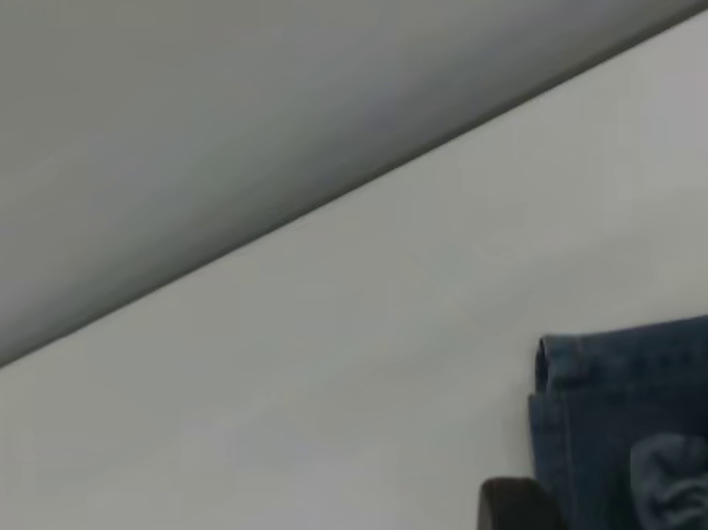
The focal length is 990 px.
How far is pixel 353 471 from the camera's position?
49.9 cm

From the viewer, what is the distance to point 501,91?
0.681 metres

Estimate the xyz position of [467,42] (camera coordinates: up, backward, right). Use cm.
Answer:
(13.9, -63.5, 7.1)

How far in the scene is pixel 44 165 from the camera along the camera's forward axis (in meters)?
0.564

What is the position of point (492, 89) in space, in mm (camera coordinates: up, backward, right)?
(117, -677, 92)

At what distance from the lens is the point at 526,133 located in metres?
0.591

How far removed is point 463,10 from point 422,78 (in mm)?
50

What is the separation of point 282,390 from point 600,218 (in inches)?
7.67

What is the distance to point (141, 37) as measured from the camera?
1.729 ft

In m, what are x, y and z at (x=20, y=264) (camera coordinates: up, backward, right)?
(0.001, -0.615, -0.209)

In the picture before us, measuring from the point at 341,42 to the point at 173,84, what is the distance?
103mm

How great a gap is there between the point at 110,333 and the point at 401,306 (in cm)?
18.0

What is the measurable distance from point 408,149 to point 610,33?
15.2 cm

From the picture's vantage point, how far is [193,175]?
62.0 centimetres

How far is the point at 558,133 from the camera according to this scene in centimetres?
58.4

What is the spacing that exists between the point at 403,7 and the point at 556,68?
14.5 centimetres

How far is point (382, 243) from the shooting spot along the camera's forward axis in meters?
0.573

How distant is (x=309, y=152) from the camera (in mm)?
649
